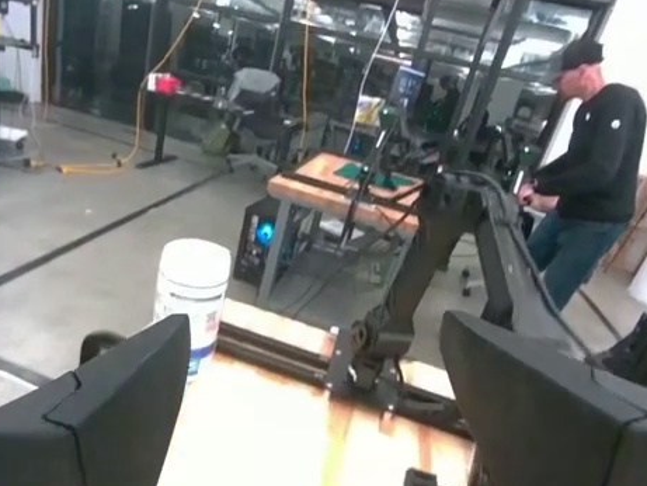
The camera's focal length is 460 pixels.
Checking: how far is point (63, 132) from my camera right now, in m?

5.022 m

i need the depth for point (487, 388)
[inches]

3.6 in

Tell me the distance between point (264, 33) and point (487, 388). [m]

5.029 m

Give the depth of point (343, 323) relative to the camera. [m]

2.584 m

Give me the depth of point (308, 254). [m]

3.255 m

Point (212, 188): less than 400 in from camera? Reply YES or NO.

YES

